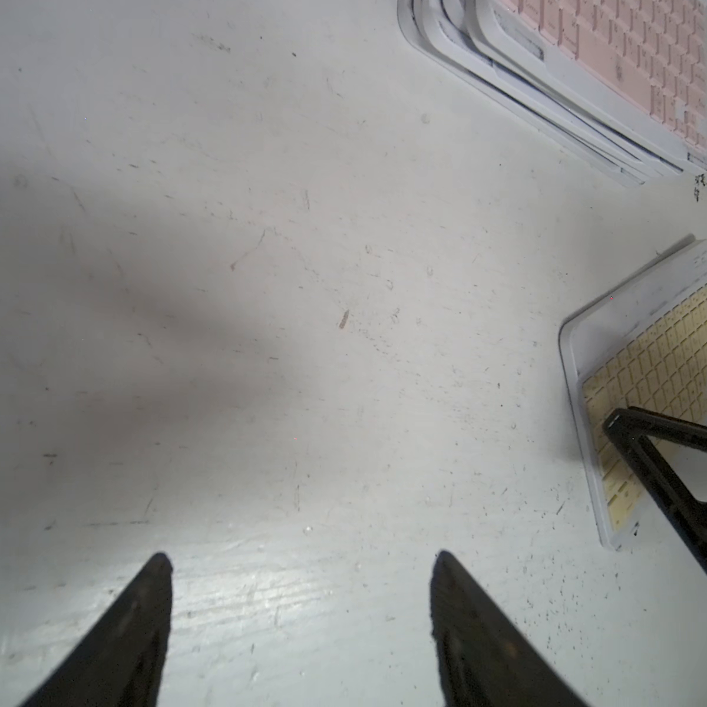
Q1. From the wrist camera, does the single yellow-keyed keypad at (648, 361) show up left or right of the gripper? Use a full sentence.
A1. The lateral correction needed for the single yellow-keyed keypad at (648, 361) is to the right.

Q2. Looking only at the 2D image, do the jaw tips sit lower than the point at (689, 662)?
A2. No.

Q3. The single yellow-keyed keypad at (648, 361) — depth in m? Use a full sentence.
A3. From the lens, the single yellow-keyed keypad at (648, 361) is about 0.297 m away.

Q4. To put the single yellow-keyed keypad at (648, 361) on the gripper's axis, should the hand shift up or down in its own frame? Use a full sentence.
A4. In the tool frame, pointing straight at the single yellow-keyed keypad at (648, 361) requires the gripper to move down.

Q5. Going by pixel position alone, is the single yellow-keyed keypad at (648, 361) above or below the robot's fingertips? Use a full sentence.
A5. In the image, the single yellow-keyed keypad at (648, 361) is above the robot's fingertips.

